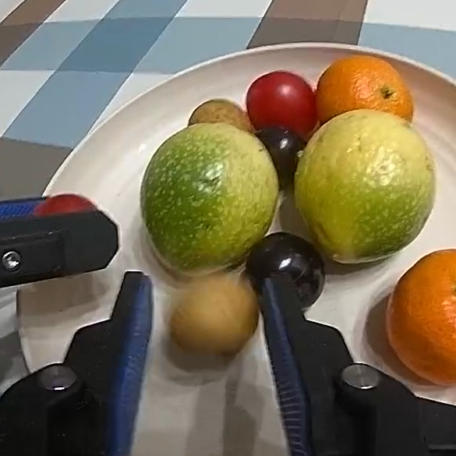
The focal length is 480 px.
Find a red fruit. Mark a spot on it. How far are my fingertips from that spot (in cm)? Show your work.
Where the fingertips would meet: at (209, 303), depth ≈ 12.9 cm
Red fruit: at (281, 97), depth ≈ 19.2 cm
Forward = object depth − fingertip depth = 19.2 − 12.9 = 6.3 cm
Right of the fingertips ≈ 2.9 cm
Down from the fingertips ≈ -6.7 cm
Distance = √(forward² + right² + down²) = √(6.3² + 2.9² + (-6.7)²) = 9.6 cm
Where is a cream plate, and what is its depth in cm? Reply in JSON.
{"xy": [211, 449], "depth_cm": 13.2}
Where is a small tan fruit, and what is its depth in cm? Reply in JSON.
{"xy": [215, 315], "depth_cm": 11.6}
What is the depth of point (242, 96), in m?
0.229
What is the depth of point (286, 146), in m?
0.183
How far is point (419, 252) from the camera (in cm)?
16.1
